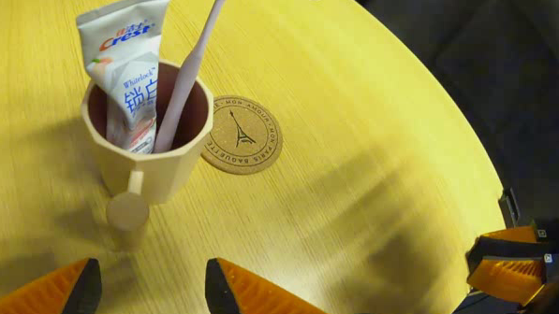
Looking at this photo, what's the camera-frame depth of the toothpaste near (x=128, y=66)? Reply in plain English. Along the camera's viewing axis, the toothpaste near (x=128, y=66) is 13.0 cm out.
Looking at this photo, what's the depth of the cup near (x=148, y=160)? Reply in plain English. Along the camera's viewing axis, the cup near (x=148, y=160) is 14.3 cm out.
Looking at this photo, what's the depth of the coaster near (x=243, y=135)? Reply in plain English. Along the camera's viewing axis, the coaster near (x=243, y=135) is 29.2 cm out.
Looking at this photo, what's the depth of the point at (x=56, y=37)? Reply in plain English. Along the camera's viewing axis, the point at (x=56, y=37) is 25.4 cm out.
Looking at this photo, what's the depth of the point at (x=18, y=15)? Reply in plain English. Along the camera's viewing axis, the point at (x=18, y=15) is 24.0 cm out.
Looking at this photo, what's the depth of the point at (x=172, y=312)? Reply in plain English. Along the camera's viewing axis, the point at (x=172, y=312) is 20.1 cm out.
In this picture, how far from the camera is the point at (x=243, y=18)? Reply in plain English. The camera sees the point at (x=243, y=18) at a depth of 39.1 cm.
